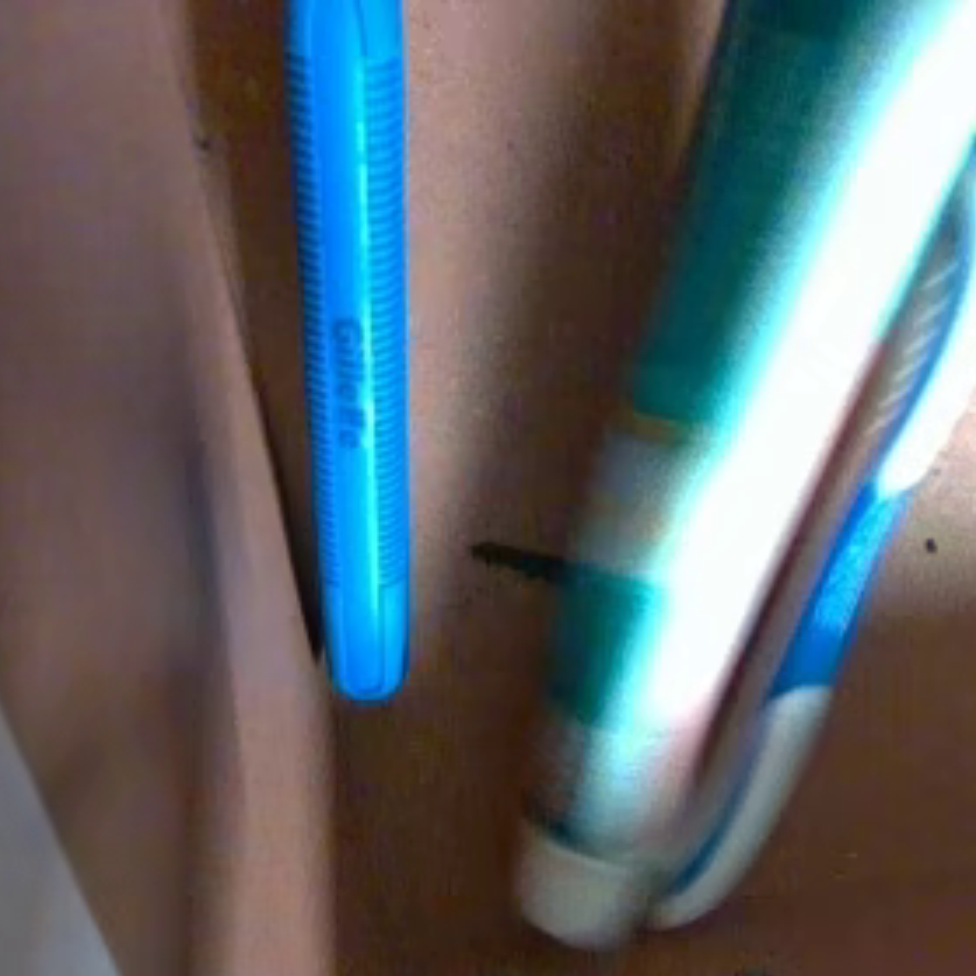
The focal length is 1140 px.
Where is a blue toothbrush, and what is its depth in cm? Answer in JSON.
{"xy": [341, 54], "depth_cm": 10.9}
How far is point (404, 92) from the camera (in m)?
0.121
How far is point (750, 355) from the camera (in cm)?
12.3
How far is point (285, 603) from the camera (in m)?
0.142
